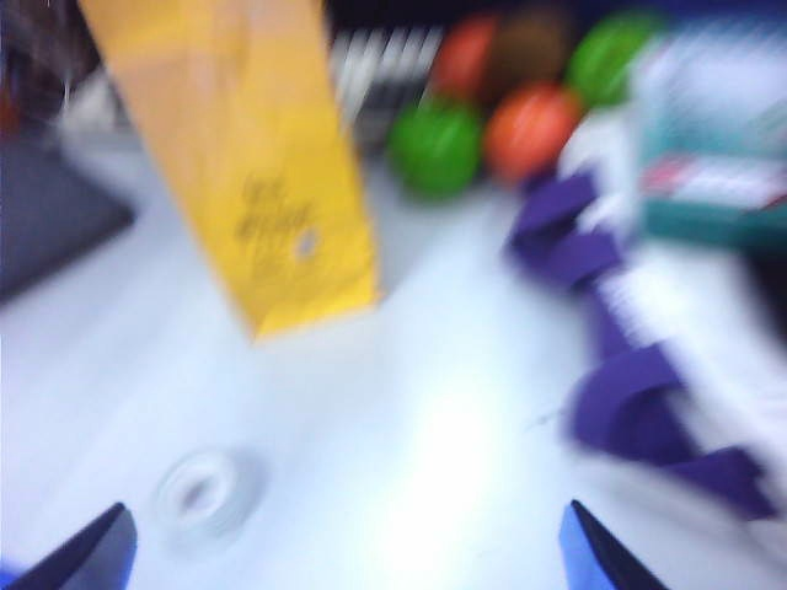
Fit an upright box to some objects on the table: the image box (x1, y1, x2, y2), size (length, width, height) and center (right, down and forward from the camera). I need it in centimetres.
- purple ribbon: [509, 173, 777, 520]; [22.1, 6.6, 6.4]; [11.7, 2.2, 31.8] cm

